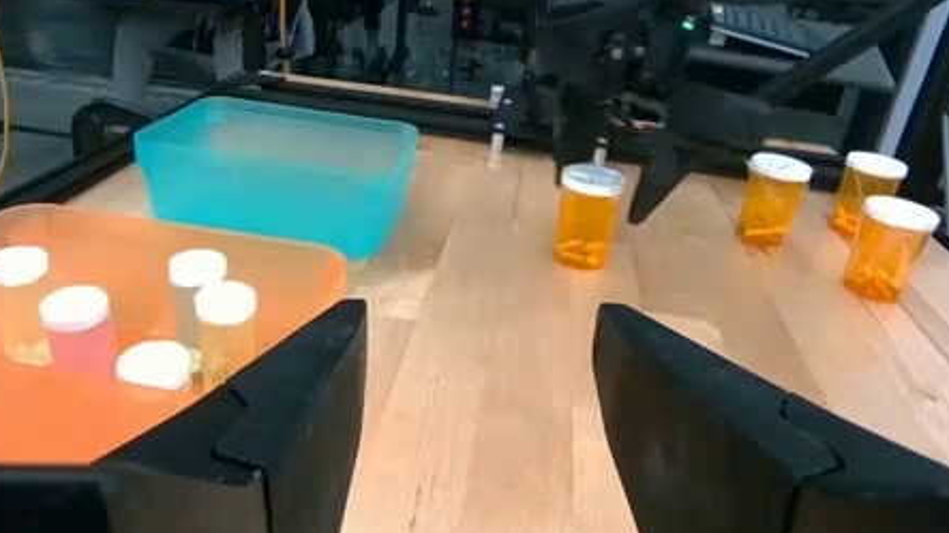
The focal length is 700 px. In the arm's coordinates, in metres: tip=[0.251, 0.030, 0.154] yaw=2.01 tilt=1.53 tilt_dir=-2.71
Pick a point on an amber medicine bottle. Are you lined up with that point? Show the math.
Amber medicine bottle: pixel (588, 217)
Going straight down, the gripper lands: below the image
Offset right in the image ≈ 0.118 m
Offset up in the image ≈ 0.354 m
Image right, in the arm's axes = (cos(yaw), sin(yaw)) = (cos(2.01), sin(2.01)) = (-0.425, 0.905)
Image up, in the arm's axes = (-sin(yaw), cos(yaw)) = (-0.905, -0.425)
Move = offset right * image right + offset up * image up = 0.118 * (-0.425, 0.905) + 0.354 * (-0.905, -0.425) = (-0.371, -0.044) m
Target = tip + move = (0.251, 0.030) + (-0.371, -0.044) = (-0.120, -0.014) m
Distance to move = sqrt((-0.371)^2 + (-0.044)^2) = 0.374 m
Lined up (within 0.02 m)? 0.374 >= 0.02, so no
